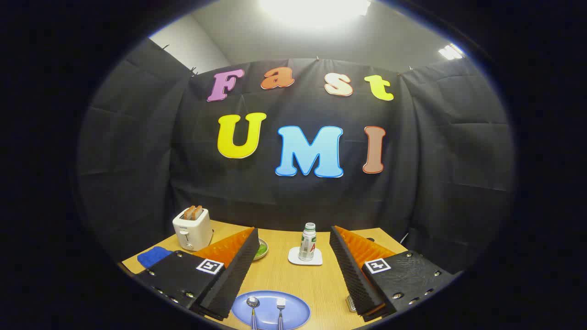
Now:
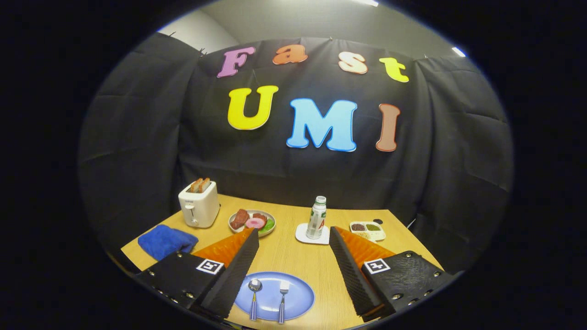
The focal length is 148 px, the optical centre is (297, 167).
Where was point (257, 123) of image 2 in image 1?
[246, 152]
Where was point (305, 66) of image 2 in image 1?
[292, 91]
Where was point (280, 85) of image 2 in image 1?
[268, 112]
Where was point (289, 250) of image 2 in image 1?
[283, 272]
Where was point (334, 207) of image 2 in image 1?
[325, 230]
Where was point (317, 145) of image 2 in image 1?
[305, 172]
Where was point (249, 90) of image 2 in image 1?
[238, 116]
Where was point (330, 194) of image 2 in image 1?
[320, 217]
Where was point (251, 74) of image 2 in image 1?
[240, 99]
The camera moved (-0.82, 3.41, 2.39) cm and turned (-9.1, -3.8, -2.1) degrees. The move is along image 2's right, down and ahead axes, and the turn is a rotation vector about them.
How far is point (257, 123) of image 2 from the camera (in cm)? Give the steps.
Same point in image 1: (246, 152)
Lens distortion: too large to triangulate
Depth by eye ≈ 68.6 cm
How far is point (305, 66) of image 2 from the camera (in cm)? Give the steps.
Same point in image 1: (292, 91)
Lens distortion: too large to triangulate
Depth by eye ≈ 60.8 cm
